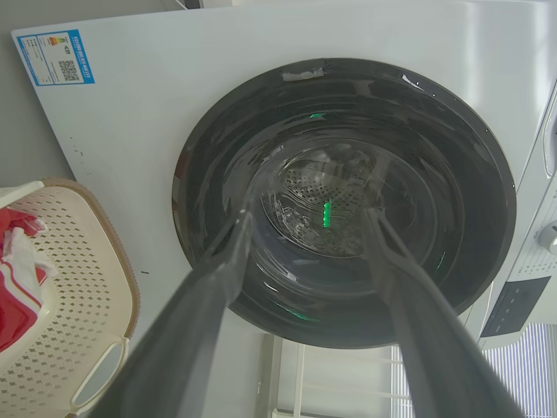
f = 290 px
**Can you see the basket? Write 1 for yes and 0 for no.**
1

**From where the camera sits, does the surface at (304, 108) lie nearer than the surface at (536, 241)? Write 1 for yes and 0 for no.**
1

